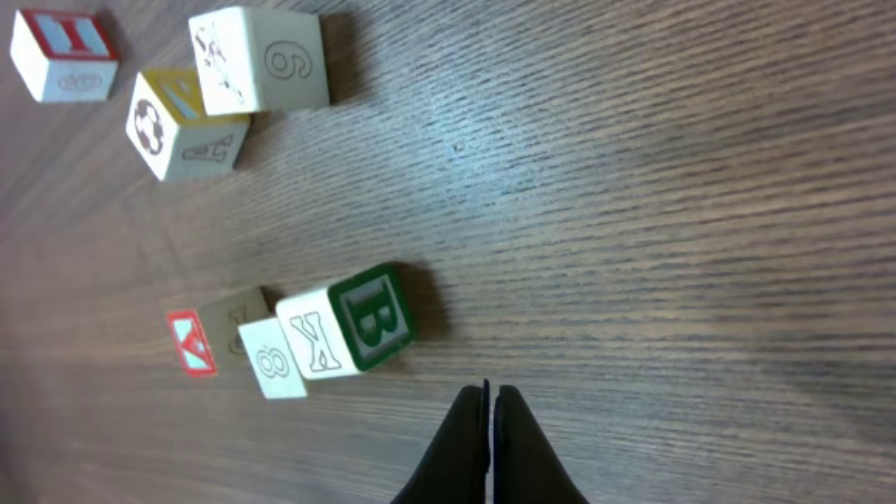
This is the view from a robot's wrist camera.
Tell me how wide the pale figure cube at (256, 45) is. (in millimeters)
Approximately 38 millimeters.
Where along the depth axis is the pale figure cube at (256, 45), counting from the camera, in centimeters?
Approximately 14.7 centimeters.
